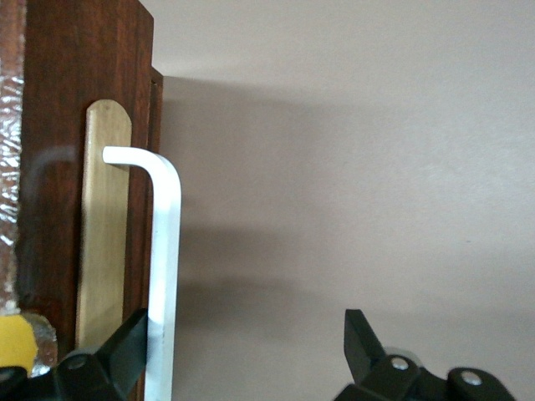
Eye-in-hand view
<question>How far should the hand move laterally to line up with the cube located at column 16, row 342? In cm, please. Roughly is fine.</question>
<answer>9 cm to the left</answer>
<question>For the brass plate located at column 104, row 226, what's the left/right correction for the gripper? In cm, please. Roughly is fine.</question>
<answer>7 cm to the left</answer>
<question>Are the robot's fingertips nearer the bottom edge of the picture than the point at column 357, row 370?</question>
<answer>No</answer>
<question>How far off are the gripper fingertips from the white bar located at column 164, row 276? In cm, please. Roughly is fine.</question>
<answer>Approximately 5 cm</answer>
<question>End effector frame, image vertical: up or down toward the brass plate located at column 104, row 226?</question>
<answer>Up</answer>
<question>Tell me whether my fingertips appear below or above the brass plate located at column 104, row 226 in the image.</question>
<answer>Below</answer>
